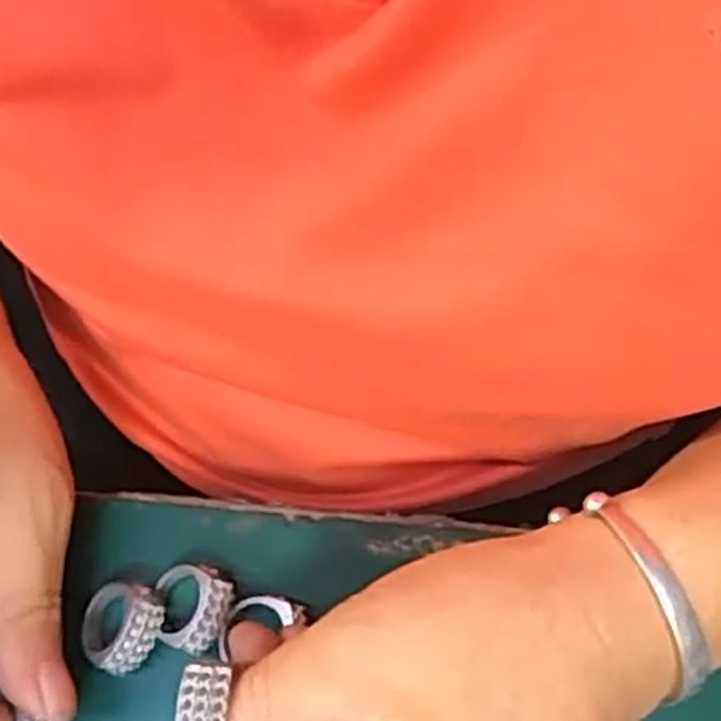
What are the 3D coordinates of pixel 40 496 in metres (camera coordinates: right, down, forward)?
(-0.081, 0.035, 0.234)

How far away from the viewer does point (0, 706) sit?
219mm

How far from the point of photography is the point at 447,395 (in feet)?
0.78

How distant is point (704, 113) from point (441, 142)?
0.176 feet

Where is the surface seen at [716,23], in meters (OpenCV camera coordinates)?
(0.058, -0.055, 0.153)

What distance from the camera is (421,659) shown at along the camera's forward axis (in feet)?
0.62

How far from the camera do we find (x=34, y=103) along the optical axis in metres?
0.22

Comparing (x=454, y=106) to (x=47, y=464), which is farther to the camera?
(x=47, y=464)

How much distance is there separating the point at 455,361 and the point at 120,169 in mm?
92

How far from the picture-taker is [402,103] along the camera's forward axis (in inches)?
7.63

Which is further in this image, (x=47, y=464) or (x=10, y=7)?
(x=47, y=464)

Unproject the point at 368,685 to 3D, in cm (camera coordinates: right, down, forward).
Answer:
(0.2, 6.7, 19.0)

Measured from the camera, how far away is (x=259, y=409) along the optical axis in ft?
0.90

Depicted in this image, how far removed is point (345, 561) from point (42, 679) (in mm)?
86

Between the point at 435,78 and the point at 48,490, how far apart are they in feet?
0.46

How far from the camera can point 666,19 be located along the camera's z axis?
15.7cm

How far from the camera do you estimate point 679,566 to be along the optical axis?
20.0 cm

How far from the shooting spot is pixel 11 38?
8.19 inches

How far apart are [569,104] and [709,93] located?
2.6 centimetres

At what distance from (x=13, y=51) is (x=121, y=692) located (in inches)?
6.71
